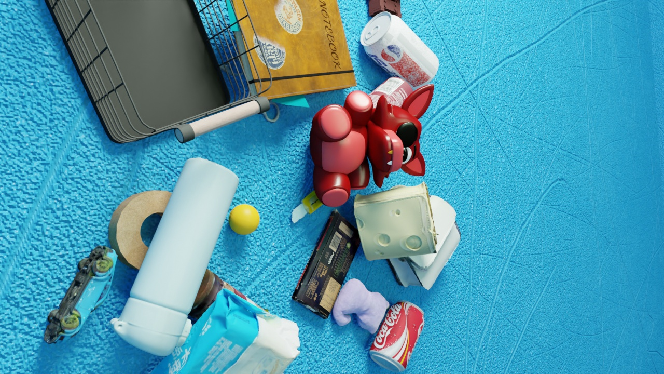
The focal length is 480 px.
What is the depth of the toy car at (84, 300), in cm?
48.8
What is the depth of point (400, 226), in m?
0.713
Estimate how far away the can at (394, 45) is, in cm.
82.5
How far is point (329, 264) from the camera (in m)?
0.723
